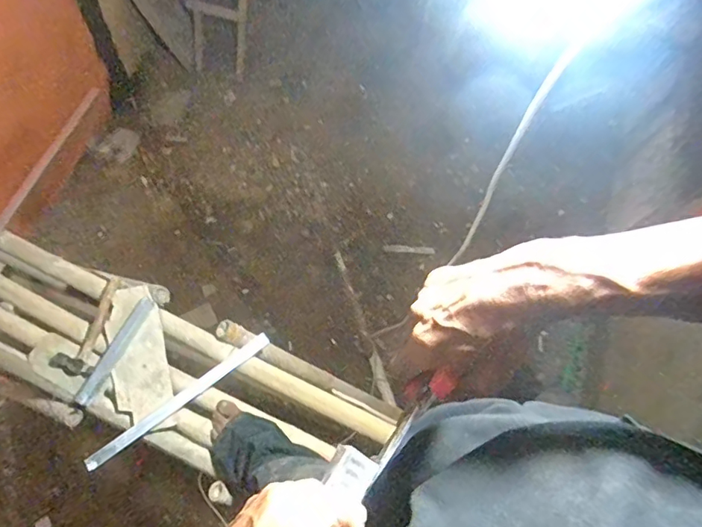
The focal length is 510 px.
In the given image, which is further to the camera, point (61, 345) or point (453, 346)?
point (61, 345)

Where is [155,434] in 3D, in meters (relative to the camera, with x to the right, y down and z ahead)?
(-0.461, 0.404, 1.168)

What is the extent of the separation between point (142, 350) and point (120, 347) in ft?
0.18

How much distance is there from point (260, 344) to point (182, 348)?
0.20 meters

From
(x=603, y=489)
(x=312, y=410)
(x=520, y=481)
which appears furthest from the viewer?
(x=312, y=410)

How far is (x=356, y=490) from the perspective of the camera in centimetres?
34.8

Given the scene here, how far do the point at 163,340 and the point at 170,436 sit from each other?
0.23m

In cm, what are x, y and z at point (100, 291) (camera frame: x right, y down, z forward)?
(-67.3, 7.5, 132.2)

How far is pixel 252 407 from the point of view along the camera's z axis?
1.23m

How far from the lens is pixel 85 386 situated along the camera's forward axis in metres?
1.19

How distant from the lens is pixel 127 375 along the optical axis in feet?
3.98

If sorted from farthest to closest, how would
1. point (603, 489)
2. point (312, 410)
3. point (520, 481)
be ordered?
point (312, 410) > point (520, 481) > point (603, 489)

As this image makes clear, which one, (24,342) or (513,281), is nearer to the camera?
(513,281)

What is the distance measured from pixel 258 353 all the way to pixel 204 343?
145 mm

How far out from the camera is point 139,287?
1288 mm

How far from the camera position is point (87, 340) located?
1241 mm

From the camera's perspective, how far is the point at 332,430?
122.2 cm

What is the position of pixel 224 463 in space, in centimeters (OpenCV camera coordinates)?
(-29.4, 46.5, 116.0)

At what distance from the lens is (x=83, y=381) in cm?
120.3

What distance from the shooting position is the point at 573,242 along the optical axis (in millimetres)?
368

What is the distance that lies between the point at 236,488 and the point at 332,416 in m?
0.27

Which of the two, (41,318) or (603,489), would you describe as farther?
(41,318)

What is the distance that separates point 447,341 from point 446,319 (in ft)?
0.05
